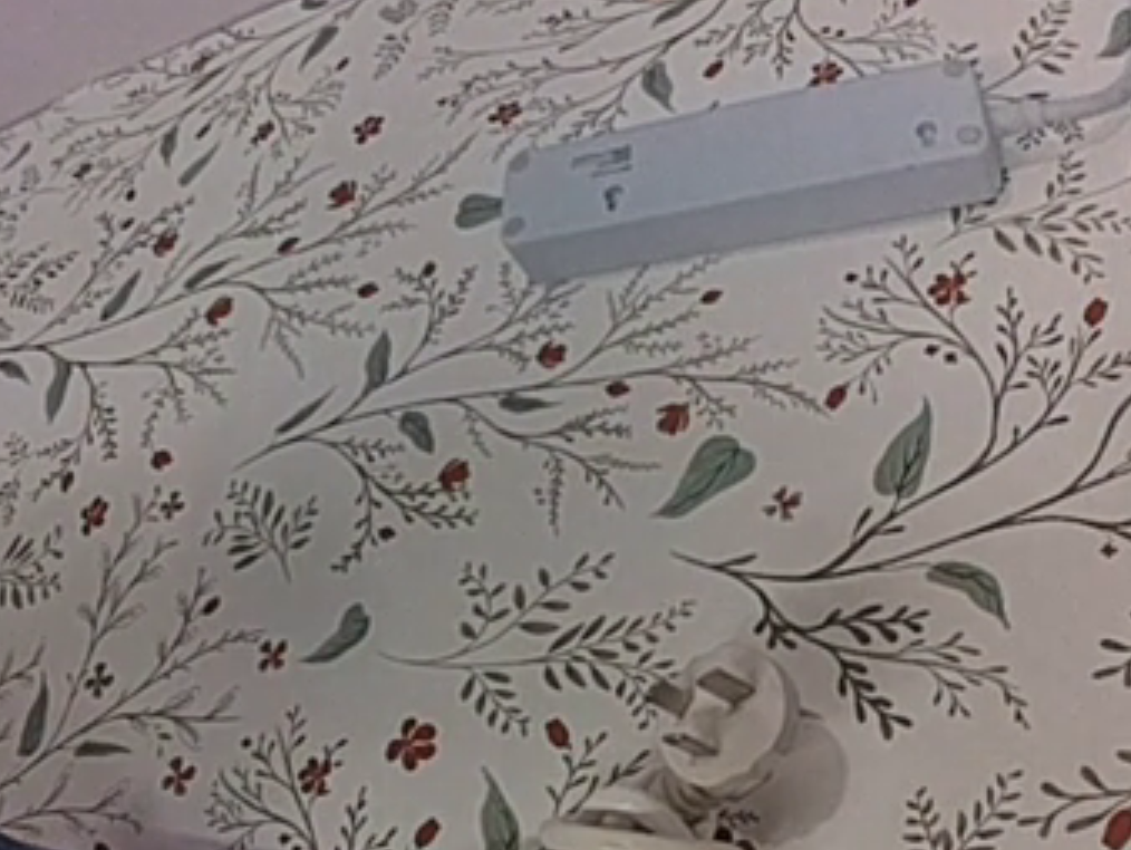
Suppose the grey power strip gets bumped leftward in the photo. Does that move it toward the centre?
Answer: yes
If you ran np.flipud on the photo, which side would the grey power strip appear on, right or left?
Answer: right
